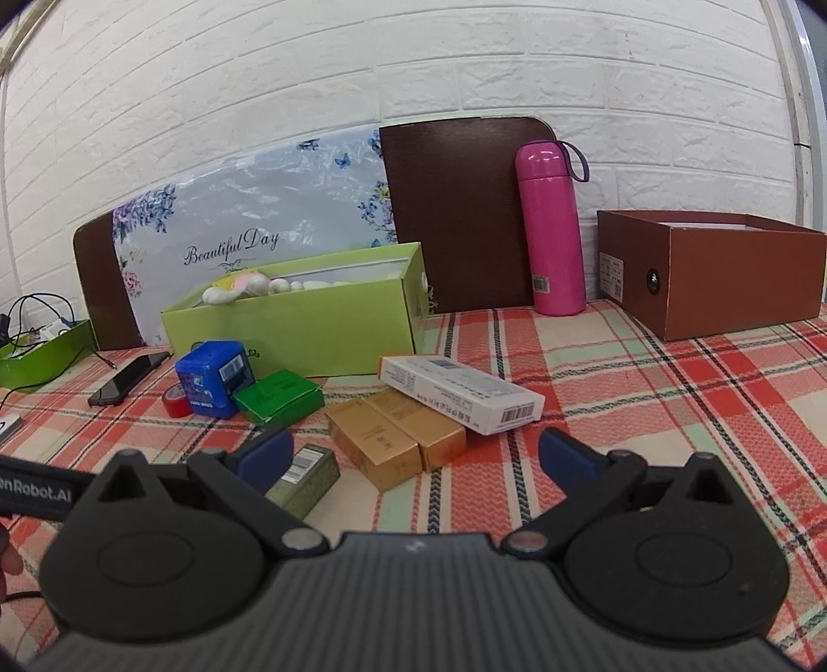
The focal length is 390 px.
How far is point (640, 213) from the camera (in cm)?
43.4
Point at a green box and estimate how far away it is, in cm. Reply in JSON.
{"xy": [285, 397], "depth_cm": 30.4}
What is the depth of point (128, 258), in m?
0.508
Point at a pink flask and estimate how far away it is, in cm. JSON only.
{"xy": [544, 164], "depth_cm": 37.0}
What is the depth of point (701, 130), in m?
0.382
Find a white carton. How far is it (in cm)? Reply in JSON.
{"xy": [489, 405], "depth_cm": 22.9}
